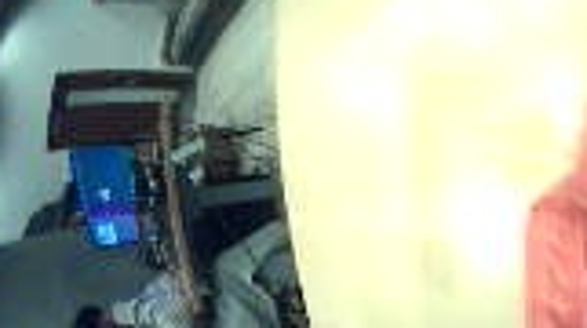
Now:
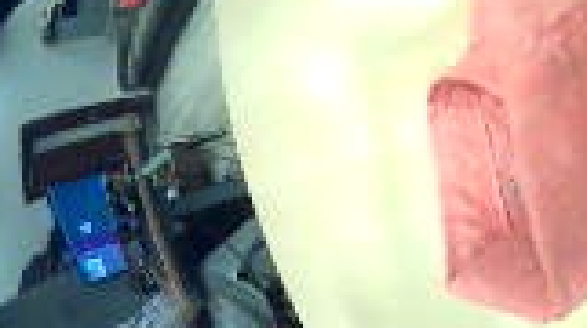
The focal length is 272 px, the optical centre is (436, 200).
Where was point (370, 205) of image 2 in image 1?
[426, 283]
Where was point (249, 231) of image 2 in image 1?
[268, 235]
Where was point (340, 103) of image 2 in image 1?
[412, 170]
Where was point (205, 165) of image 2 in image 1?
[236, 155]
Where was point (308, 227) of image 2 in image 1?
[348, 281]
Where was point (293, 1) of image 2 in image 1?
[369, 36]
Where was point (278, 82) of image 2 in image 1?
[340, 123]
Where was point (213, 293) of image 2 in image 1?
[222, 290]
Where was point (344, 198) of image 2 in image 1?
[398, 267]
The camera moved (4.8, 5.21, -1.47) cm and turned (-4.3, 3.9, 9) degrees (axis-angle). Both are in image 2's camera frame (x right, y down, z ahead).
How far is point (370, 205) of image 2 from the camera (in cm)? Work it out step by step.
Match in image 1: (426, 283)
Lens distortion: small
Corrected for the turn = (426, 283) rotated by (4.3, -3.9, -9) degrees = (419, 263)
Parallax in y = 263 - 205 = 58 px
Pixels from centre = 263 - 200 = 63 px
Depth = (focal length × move down - pixels from centre × move ahead) / parallax = (272 × 5.21 - 63 × (-1.47)) / 58 = (1417.12 - (-92.61)) / 58 = 1509.73 / 58 = 26.0 cm
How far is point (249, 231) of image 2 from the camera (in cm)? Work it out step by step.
Match in image 1: (268, 235)
Lens distortion: too large to triangulate
Estimated depth ≈ 99.4 cm
